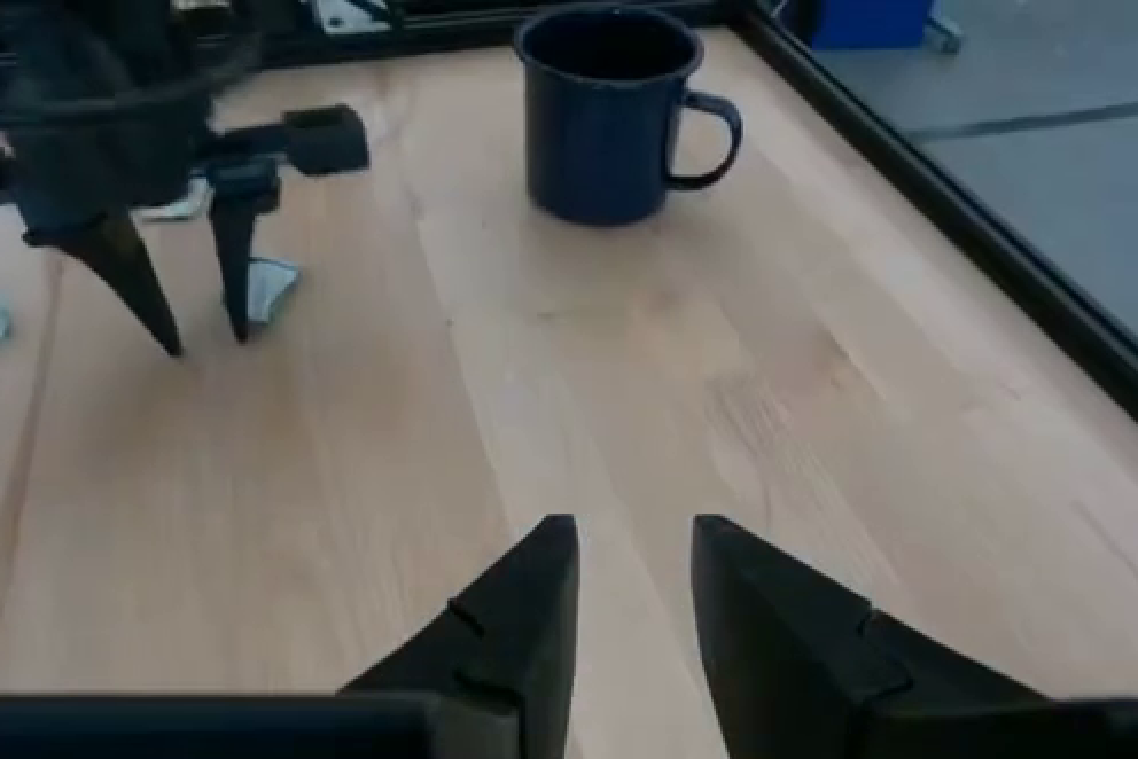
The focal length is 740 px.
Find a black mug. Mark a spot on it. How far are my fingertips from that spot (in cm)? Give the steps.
Where the fingertips would meet: at (629, 543), depth ≈ 10.9 cm
Black mug: at (613, 56), depth ≈ 41.9 cm
Forward = object depth - fingertip depth = 41.9 - 10.9 = 31.0 cm
Right of the fingertips ≈ 2.1 cm
Down from the fingertips ≈ -22.3 cm
Distance = sqrt(forward^2 + right^2 + down^2) = sqrt(31.0^2 + 2.1^2 + (-22.3)^2) = 38.2 cm
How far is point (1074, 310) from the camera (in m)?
0.373
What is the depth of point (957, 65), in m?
2.401
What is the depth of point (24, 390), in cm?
33.2
